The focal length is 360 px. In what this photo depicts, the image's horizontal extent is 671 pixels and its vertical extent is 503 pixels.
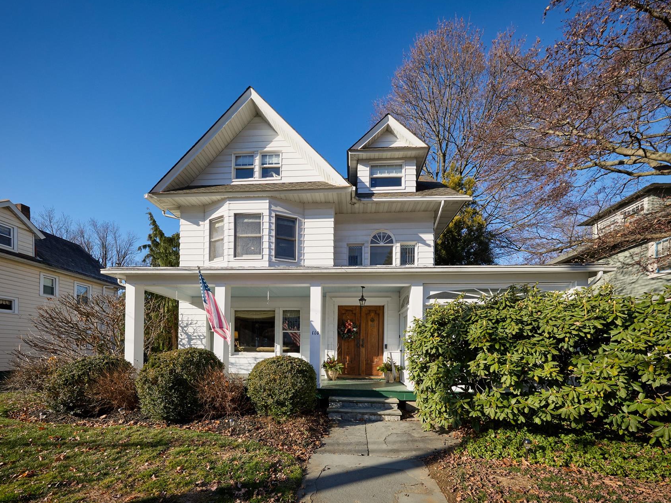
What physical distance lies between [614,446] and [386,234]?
319 inches

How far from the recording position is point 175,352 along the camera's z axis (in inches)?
323

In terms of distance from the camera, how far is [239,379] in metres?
8.57

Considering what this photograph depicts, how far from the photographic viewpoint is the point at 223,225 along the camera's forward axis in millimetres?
11754

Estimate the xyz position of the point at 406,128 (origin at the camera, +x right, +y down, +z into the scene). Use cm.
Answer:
(242, -421, 1228)

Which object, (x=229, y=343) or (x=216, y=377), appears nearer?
(x=216, y=377)

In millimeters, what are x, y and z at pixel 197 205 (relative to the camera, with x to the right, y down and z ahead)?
(-4608, -1564, 12266)

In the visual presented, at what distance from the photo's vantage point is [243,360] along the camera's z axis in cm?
1207

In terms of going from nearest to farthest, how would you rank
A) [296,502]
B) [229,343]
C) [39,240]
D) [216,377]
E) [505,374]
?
[296,502], [505,374], [216,377], [229,343], [39,240]

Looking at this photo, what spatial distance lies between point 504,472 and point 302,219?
859cm

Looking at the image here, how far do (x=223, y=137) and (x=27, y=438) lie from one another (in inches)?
361

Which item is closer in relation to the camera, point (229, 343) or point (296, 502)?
point (296, 502)

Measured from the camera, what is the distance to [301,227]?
38.6ft

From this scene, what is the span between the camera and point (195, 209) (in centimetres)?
1230

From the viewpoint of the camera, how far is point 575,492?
4588 mm

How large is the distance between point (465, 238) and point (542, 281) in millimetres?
8086

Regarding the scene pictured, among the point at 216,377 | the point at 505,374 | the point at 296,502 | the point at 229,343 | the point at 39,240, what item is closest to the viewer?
the point at 296,502

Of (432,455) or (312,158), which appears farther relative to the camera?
(312,158)

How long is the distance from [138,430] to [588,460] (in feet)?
25.5

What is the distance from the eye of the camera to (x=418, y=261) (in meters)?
11.9

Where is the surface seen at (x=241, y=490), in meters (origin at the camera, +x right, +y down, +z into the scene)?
(-1.19, 3.03, 4.66)

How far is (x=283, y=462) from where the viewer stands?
18.5 feet

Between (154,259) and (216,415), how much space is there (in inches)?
416
